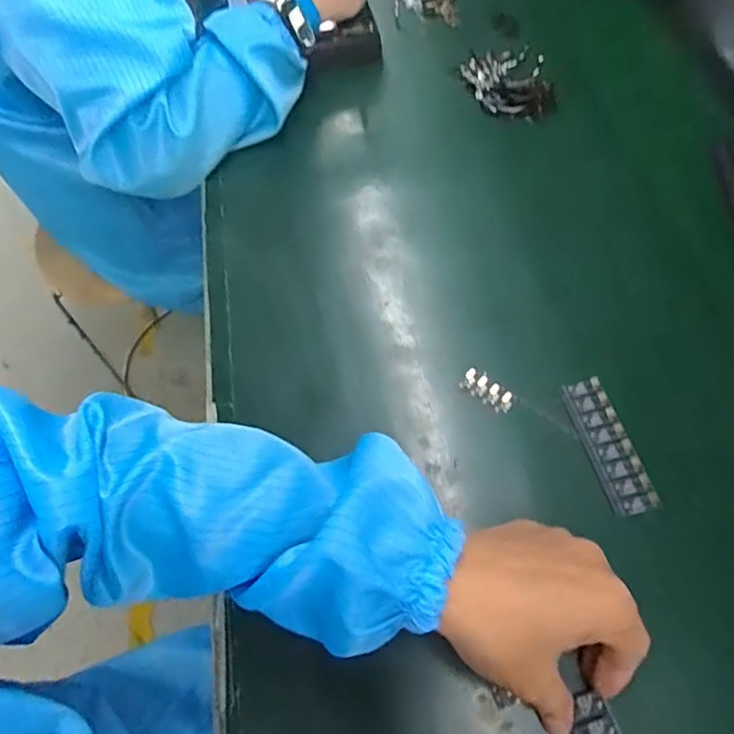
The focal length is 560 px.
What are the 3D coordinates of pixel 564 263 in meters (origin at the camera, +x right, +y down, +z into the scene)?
(0.174, -0.091, 0.497)

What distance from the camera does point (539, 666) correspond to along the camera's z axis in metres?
0.254

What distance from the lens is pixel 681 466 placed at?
1.379 feet

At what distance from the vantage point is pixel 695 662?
33.8cm

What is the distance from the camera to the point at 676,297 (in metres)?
0.471

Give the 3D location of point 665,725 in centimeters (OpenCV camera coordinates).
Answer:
(17.0, 20.4, 32.0)

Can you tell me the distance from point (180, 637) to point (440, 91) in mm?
557

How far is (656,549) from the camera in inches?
15.29

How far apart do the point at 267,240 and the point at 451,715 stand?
0.373 metres

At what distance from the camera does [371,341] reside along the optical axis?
42.1 centimetres

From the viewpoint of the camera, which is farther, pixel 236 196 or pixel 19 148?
pixel 19 148

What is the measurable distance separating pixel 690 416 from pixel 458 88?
37.0 cm

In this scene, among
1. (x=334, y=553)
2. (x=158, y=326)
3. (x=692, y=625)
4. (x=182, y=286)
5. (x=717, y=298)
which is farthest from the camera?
(x=158, y=326)

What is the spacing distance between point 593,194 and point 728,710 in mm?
388

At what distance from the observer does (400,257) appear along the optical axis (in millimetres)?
463

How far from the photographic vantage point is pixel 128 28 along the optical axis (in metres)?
0.442

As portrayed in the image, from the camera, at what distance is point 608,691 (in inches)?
11.11

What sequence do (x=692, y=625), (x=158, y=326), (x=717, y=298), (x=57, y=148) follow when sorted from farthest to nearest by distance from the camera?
1. (x=158, y=326)
2. (x=57, y=148)
3. (x=717, y=298)
4. (x=692, y=625)

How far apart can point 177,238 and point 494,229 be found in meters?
0.413

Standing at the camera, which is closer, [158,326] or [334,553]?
[334,553]

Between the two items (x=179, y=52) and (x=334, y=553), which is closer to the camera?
(x=334, y=553)

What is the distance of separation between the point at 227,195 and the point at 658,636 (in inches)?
18.58

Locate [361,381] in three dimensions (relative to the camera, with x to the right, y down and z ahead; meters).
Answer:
(-0.004, 0.010, 0.406)
